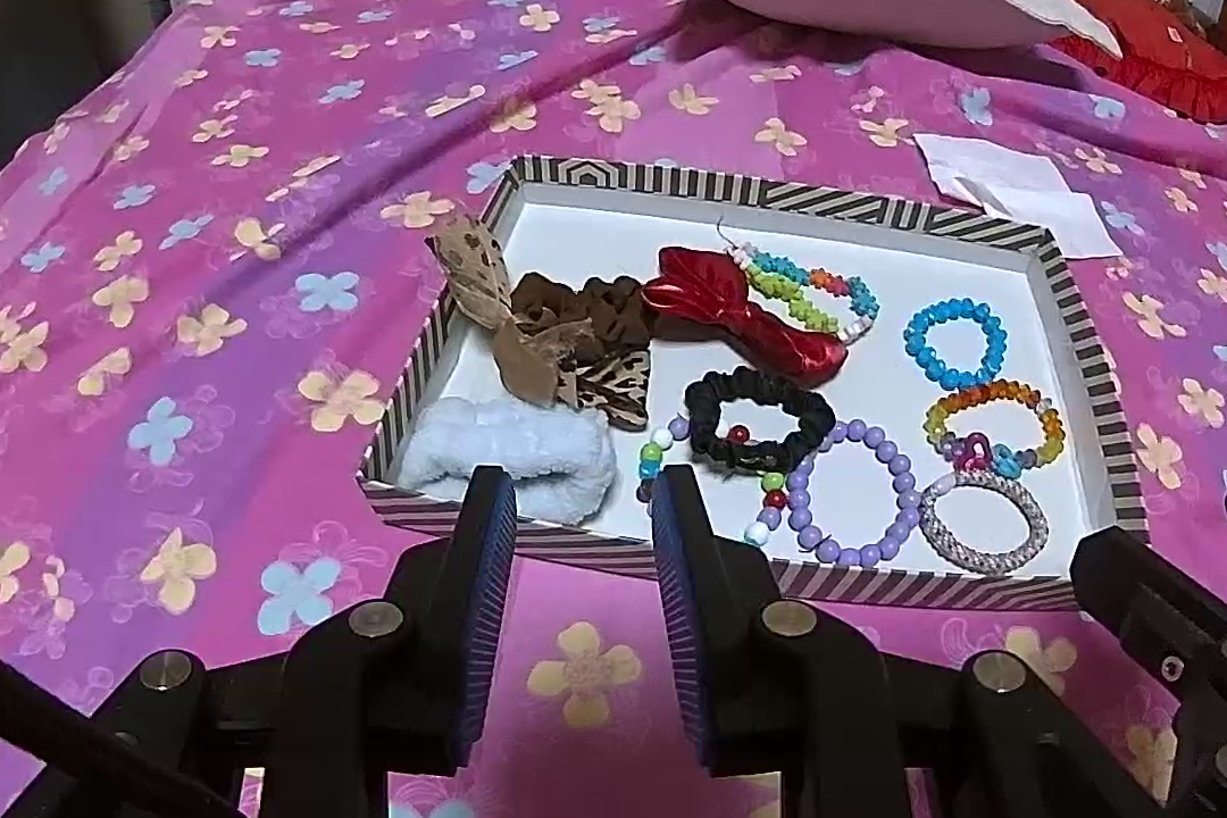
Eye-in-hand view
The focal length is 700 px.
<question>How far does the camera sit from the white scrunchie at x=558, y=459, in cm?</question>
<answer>About 25.8 centimetres.</answer>
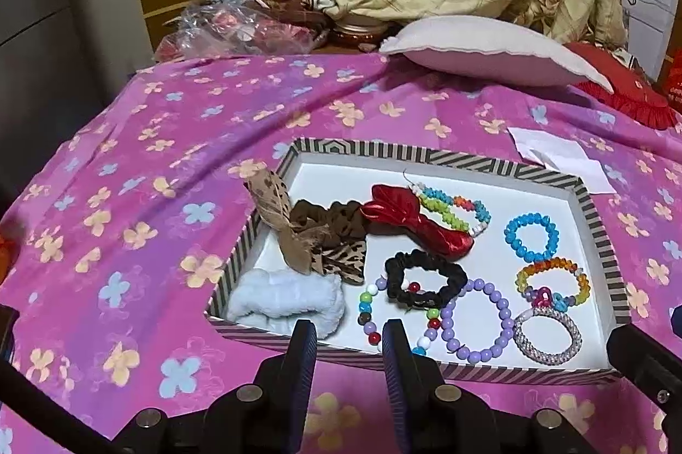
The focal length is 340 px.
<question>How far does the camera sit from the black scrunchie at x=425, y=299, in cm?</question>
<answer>About 24.9 centimetres.</answer>
